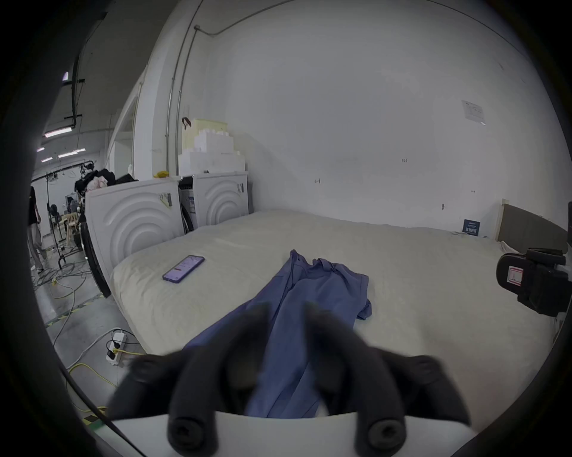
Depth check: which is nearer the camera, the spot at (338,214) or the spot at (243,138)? spot at (338,214)
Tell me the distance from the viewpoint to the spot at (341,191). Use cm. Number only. 119
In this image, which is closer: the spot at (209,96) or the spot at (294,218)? spot at (294,218)
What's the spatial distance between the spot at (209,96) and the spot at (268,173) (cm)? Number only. 138
